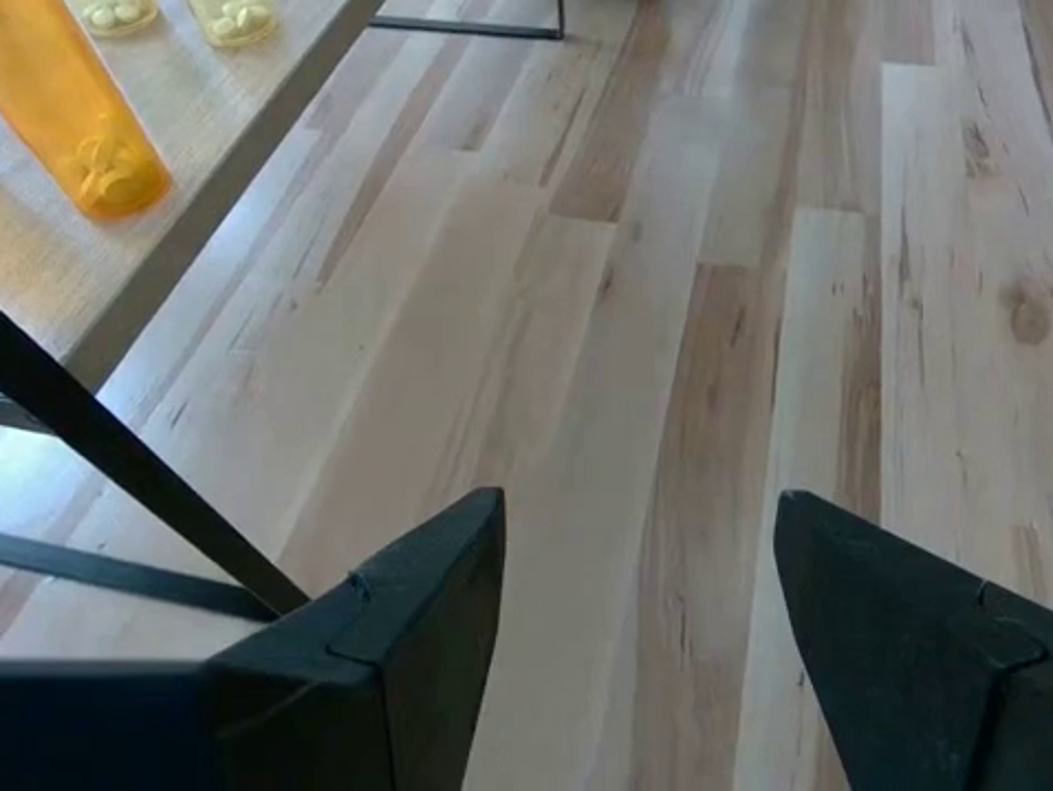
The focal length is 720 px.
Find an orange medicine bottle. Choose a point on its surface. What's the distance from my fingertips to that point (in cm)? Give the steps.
Where the fingertips would meet: at (655, 525), depth ~ 11.0 cm
Orange medicine bottle: at (14, 40), depth ~ 14.4 cm
Forward = object depth - fingertip depth = 14.4 - 11.0 = 3.4 cm
Right of the fingertips ~ -12.7 cm
Down from the fingertips ~ -9.2 cm
Straight-line distance = sqrt(forward**2 + right**2 + down**2) = sqrt(3.4**2 + (-12.7)**2 + (-9.2)**2) = 16.0 cm
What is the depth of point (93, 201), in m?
0.17
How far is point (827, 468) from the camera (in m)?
0.29
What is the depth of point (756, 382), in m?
0.32
